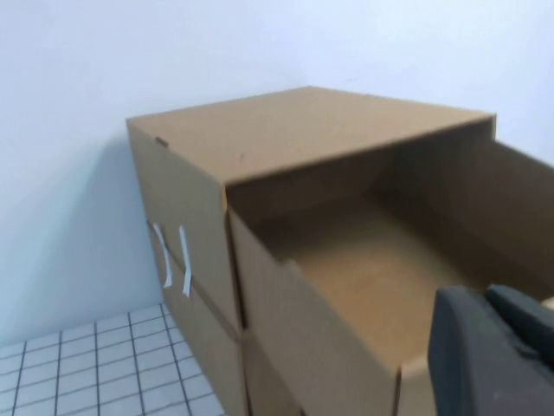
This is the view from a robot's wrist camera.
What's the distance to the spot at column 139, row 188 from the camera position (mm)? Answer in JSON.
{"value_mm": 688}
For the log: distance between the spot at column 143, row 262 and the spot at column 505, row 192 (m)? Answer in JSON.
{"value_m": 0.489}
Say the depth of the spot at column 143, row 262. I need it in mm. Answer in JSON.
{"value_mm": 753}
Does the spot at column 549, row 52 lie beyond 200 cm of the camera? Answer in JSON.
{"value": false}
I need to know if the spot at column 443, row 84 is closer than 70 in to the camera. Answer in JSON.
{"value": true}
